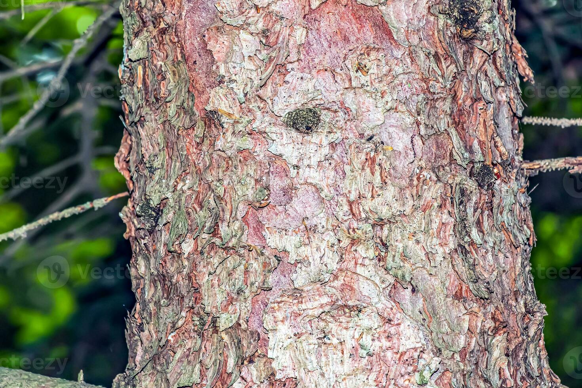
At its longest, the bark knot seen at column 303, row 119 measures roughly 3 cm.
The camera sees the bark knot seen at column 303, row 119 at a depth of 57 cm.
